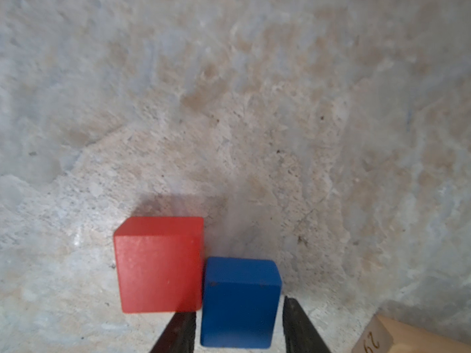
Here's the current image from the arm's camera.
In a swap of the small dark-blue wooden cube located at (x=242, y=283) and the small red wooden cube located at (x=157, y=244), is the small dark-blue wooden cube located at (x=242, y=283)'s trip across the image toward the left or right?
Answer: Left.
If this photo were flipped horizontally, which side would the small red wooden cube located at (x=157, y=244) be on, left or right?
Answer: Right.
